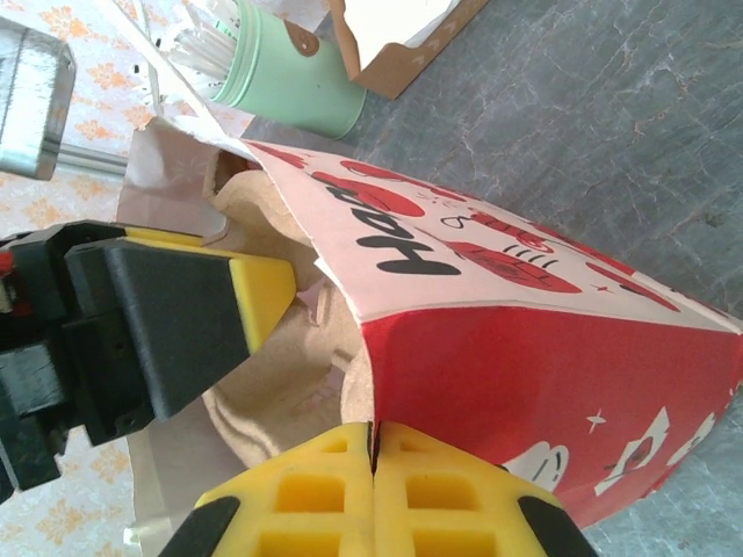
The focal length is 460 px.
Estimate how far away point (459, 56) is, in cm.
41.9
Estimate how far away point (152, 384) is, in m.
0.145
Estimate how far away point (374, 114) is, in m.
0.515
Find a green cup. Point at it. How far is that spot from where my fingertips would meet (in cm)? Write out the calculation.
Where the fingertips would meet: pixel (378, 445), depth ≈ 9.3 cm
Green cup: pixel (287, 78), depth ≈ 47.4 cm
Forward = object depth - fingertip depth = 47.4 - 9.3 = 38.1 cm
Right of the fingertips ≈ -9.4 cm
Down from the fingertips ≈ -24.1 cm
Total distance = √(forward² + right² + down²) = √(38.1² + (-9.4)² + (-24.1)²) = 46.1 cm
